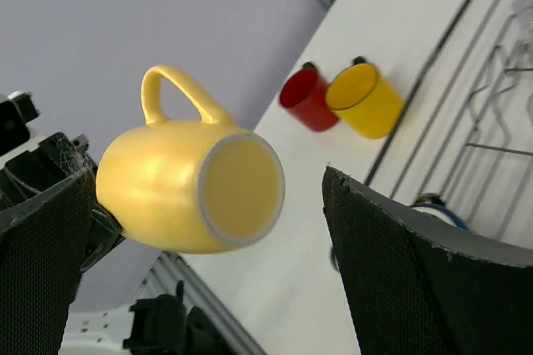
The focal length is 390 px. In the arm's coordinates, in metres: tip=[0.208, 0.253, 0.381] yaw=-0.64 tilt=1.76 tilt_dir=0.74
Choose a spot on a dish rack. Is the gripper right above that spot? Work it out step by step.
Dish rack: at (468, 155)
Spot straight below the gripper: below the image
Error right in the image ≈ 0.080 m
Error up in the image ≈ 0.251 m
Image right, in the arm's axes = (cos(yaw), sin(yaw)) = (cos(-0.64), sin(-0.64)) = (0.802, -0.597)
Image up, in the arm's axes = (-sin(yaw), cos(yaw)) = (0.597, 0.802)
Move = error right * image right + error up * image up = 0.080 * (0.802, -0.597) + 0.251 * (0.597, 0.802) = (0.214, 0.154) m
New position = tip + move = (0.208, 0.253) + (0.214, 0.154) = (0.422, 0.407) m
Length of the move = sqrt(0.214^2 + 0.154^2) = 0.264 m
Lined up (within 0.02 m)? 0.264 >= 0.02, so no
